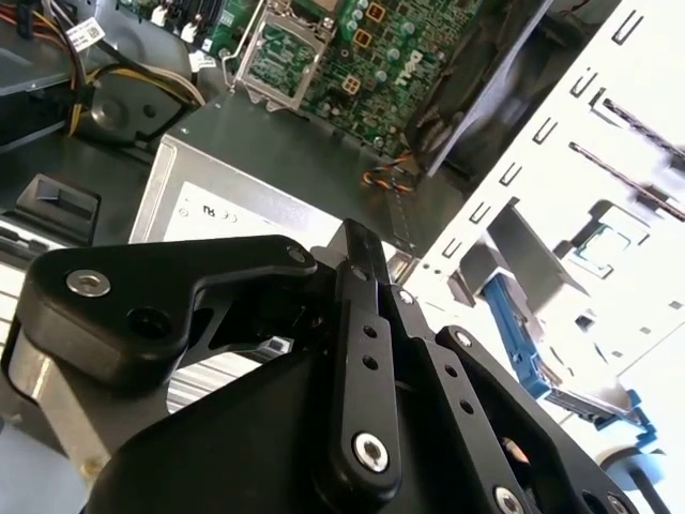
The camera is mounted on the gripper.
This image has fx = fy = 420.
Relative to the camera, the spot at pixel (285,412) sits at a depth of 0.071 meters.
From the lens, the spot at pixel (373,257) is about 0.137 meters away.
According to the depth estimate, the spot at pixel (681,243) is 0.403 meters from the camera.
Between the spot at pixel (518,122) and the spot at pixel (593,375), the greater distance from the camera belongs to the spot at pixel (593,375).
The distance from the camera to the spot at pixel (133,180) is 0.337 meters.
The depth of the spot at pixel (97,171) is 0.317 meters.
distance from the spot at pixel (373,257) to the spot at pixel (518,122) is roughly 0.104 meters
